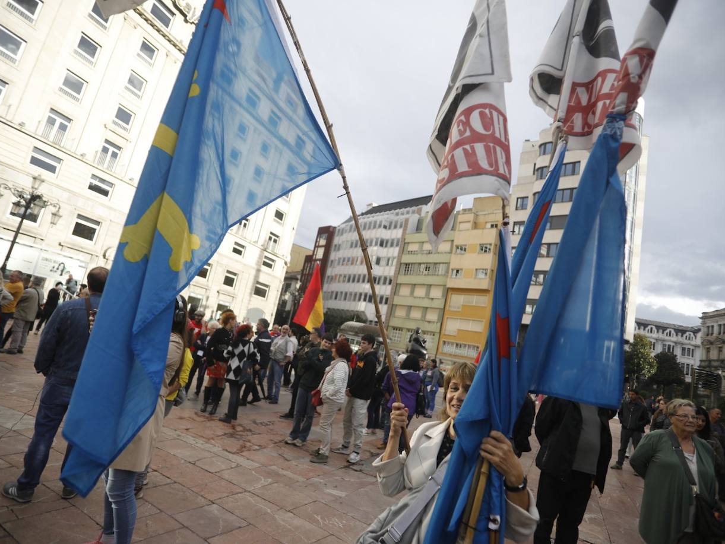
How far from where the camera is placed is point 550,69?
286 cm

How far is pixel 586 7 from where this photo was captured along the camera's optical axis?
8.73 feet

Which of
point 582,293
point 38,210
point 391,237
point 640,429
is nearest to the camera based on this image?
point 582,293

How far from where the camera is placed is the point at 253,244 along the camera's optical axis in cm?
4106

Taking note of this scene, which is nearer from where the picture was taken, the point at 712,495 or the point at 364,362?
the point at 712,495

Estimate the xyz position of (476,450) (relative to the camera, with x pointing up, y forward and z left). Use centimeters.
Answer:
(-77, 173, -49)

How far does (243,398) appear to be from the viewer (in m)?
9.40

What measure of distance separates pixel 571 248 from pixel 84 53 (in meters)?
33.6

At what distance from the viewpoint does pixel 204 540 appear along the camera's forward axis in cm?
324

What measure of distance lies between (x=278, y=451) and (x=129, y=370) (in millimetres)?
4651

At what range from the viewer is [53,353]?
3542 millimetres

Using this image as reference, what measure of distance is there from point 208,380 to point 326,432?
3105 millimetres

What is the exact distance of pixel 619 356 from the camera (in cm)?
177

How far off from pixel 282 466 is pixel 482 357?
4592 millimetres

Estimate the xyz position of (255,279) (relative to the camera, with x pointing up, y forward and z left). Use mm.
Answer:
(-780, 41499, 11149)

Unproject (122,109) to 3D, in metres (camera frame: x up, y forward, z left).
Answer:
(11.58, 28.25, 17.16)

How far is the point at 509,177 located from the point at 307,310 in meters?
8.17

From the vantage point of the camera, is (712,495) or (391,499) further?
(391,499)

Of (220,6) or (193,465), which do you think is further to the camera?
(193,465)

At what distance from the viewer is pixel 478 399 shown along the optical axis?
5.62ft

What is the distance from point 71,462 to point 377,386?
7.36 metres

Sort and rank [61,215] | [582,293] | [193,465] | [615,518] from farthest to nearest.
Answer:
[61,215] > [615,518] > [193,465] > [582,293]

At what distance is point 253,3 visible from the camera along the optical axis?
282 cm
